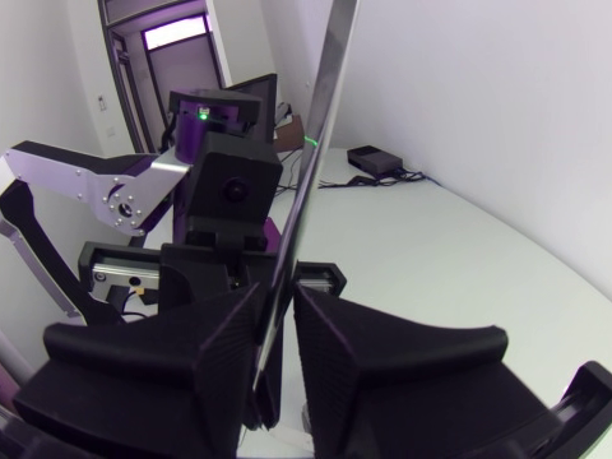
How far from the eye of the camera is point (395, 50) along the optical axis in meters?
0.826

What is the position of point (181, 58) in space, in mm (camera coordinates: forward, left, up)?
(3440, 1791, 2528)

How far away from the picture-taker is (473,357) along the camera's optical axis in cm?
4.2

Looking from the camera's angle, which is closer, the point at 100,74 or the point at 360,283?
the point at 360,283

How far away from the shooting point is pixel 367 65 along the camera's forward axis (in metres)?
1.029

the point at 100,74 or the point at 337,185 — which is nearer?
the point at 337,185

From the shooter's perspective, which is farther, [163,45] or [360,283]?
[163,45]

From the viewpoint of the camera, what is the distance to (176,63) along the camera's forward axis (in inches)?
135.86

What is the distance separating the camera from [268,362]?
106 millimetres

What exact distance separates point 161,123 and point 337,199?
3.970 meters

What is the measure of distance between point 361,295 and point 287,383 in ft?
0.744

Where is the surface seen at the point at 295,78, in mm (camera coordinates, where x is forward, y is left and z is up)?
(1967, 64, 1131)

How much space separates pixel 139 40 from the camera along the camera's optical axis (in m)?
3.097

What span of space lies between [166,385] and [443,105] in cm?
92.0

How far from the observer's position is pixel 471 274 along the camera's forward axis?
532 mm

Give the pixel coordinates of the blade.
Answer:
(318, 128)

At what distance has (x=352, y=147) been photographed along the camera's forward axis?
4.826 ft

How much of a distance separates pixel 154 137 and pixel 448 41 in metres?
4.333
